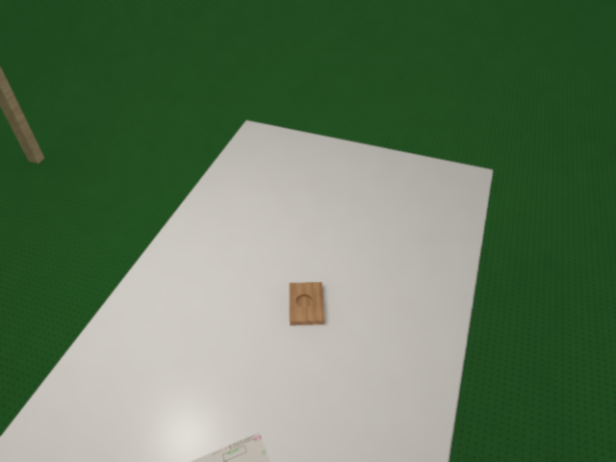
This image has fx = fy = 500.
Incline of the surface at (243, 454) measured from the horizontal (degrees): 0°
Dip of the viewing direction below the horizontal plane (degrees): 46°
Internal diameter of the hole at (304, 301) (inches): 1 inch
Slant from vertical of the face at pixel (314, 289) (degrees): 90°
